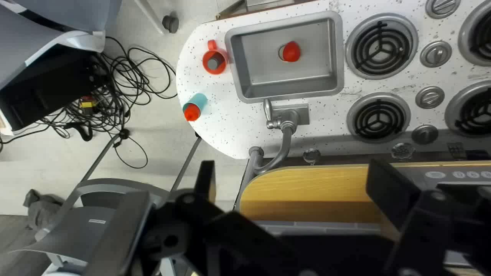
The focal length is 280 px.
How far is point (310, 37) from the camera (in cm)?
65.9
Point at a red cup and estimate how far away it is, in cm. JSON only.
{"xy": [215, 56], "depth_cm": 61.4}
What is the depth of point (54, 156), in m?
1.90
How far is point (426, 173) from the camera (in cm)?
42.6
